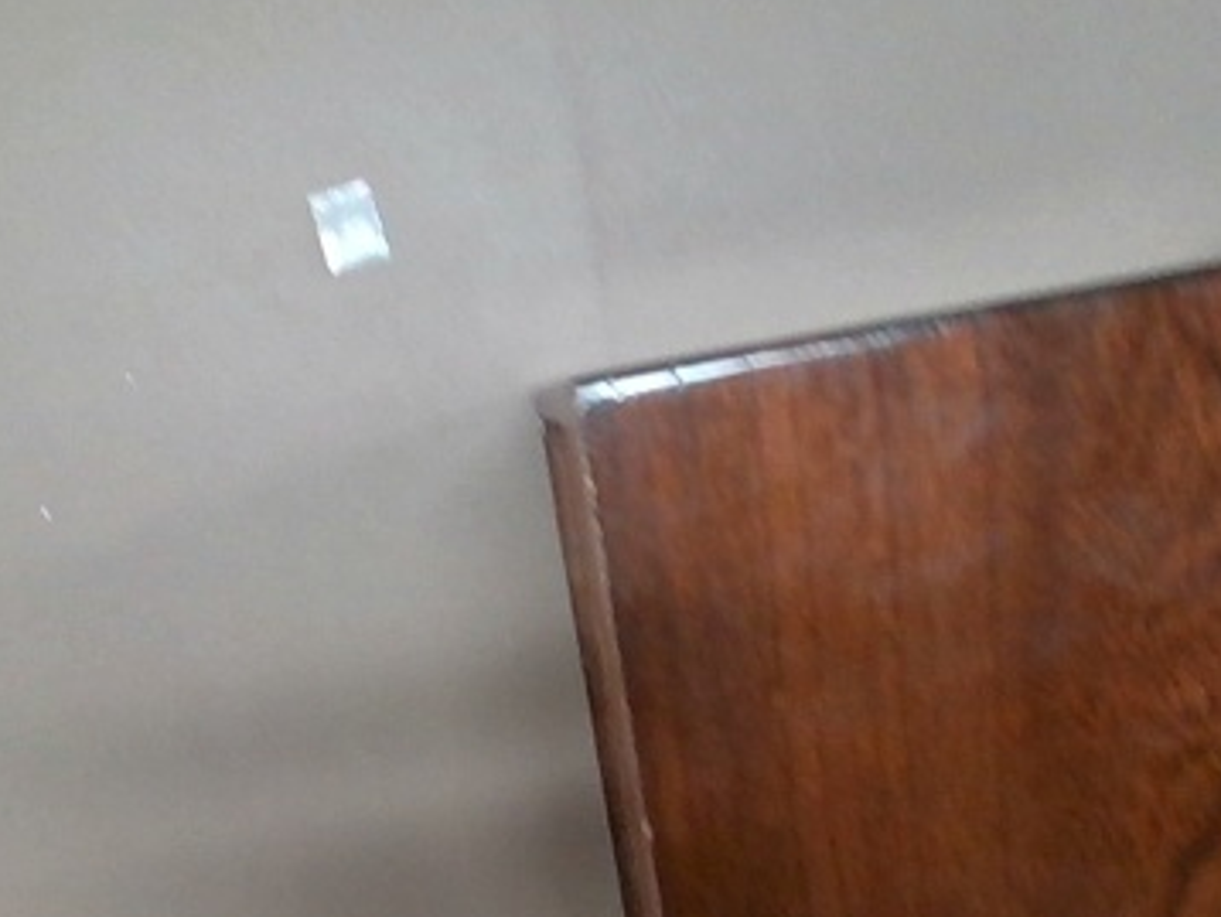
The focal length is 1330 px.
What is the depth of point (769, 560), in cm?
31.9
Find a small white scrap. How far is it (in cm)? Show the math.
Pixel: (352, 226)
Opposite edges: (337, 184), (361, 266)
Apparent size = sqrt((361 - 337)^2 + (266 - 184)^2) = 85 px
Actual size ≈ 3.3 cm
Depth = focal length * actual size / apparent size = 1330 * 3.3 / 85 = 51.6 cm
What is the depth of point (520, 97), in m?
0.506
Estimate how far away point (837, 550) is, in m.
0.319
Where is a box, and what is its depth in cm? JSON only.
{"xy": [1069, 789], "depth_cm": 32.6}
